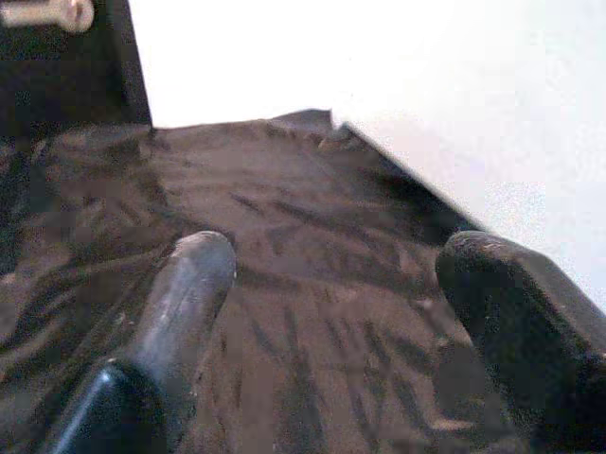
### Looking at this photo, what's the depth of the point at (x=545, y=280)? Use millimetres.
The point at (x=545, y=280) appears at a camera distance of 69 millimeters.

### From this vantage point, how far off is the point at (x=554, y=272)? Use millimetres.
Seen from the camera, the point at (x=554, y=272) lies at a depth of 70 millimeters.

### Now find how far the point at (x=564, y=423) is from the point at (x=545, y=280). Use millimetres.
A string stretched from the point at (x=545, y=280) to the point at (x=564, y=423) would measure 23 millimeters.

### In this picture, how far from the camera is the point at (x=538, y=353)? Use millimetres.
Along the camera's viewing axis, the point at (x=538, y=353) is 65 millimeters out.

### the point at (x=203, y=263) further from lens than the point at (x=164, y=33)
No.

